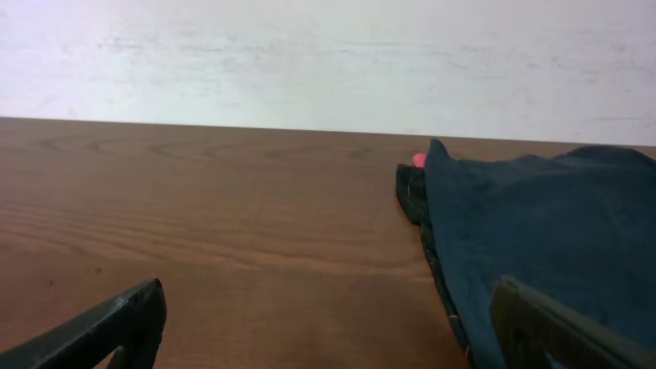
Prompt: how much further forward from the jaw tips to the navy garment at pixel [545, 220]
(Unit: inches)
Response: Close to 9.5in.

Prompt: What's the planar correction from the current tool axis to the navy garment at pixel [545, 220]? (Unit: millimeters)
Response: The gripper should go 239mm to the right and 116mm down.

